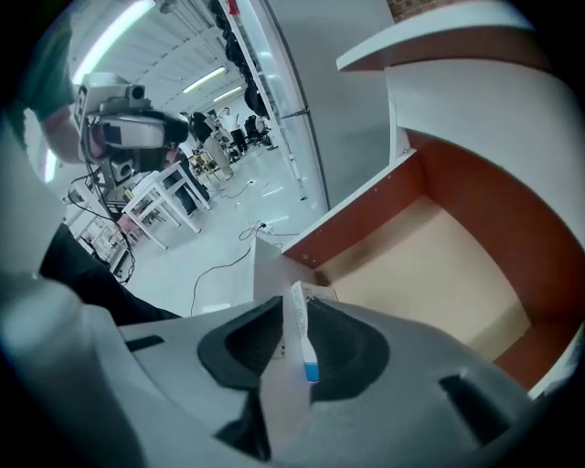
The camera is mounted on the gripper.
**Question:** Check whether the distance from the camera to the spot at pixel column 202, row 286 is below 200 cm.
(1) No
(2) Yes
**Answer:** (2) Yes

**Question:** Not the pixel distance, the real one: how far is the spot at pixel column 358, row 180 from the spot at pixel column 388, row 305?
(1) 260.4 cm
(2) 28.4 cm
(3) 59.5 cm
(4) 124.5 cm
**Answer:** (3) 59.5 cm

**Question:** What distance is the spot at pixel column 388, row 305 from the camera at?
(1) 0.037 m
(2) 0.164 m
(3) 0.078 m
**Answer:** (2) 0.164 m

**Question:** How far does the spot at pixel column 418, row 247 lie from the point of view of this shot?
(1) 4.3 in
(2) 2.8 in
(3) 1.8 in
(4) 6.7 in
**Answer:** (4) 6.7 in

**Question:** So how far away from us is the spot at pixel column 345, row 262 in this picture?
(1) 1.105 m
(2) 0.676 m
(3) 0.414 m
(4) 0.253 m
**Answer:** (4) 0.253 m

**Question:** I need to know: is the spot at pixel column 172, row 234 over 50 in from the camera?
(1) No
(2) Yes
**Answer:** (2) Yes

